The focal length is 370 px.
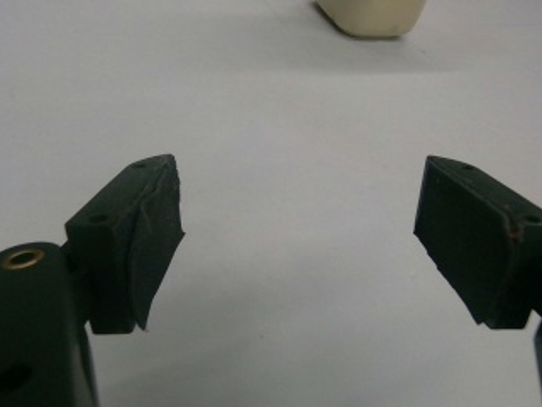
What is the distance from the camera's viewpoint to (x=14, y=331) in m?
0.06

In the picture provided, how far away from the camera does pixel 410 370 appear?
0.14 m

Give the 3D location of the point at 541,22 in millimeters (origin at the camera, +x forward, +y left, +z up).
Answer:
(468, -354, 236)

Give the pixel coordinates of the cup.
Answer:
[371, 17]

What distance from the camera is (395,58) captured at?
0.31 meters

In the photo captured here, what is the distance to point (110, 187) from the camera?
0.09m

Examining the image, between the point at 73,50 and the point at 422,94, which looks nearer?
the point at 73,50

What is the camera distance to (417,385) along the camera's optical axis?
5.40 inches

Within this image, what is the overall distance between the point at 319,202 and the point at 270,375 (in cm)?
8.7

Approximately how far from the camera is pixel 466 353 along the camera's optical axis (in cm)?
15.0

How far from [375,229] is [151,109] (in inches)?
5.34

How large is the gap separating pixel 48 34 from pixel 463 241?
255 mm

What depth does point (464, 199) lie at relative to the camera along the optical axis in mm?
87

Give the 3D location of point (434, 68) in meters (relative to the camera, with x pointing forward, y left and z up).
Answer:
(0.314, -0.142, 0.117)

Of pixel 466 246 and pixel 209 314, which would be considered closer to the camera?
pixel 466 246

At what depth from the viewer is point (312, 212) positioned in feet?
0.59

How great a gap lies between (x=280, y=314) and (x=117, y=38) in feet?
0.68
